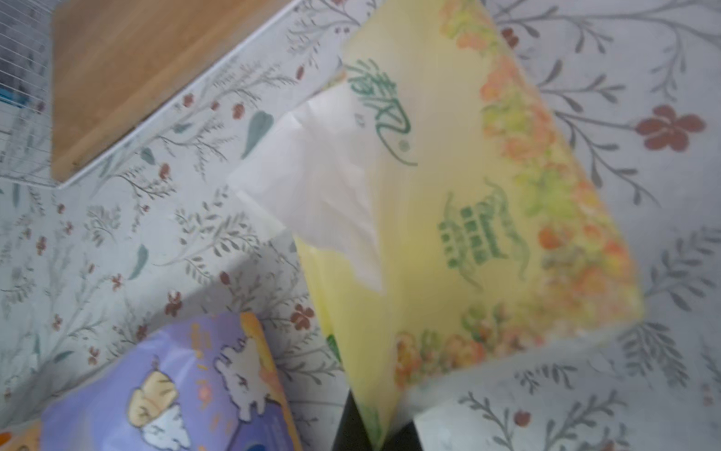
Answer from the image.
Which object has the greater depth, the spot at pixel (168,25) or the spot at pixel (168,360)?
The spot at pixel (168,25).
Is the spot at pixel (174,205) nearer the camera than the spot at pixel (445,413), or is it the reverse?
The spot at pixel (445,413).
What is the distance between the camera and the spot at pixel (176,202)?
0.233 m.
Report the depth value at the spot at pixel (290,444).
0.148 m.
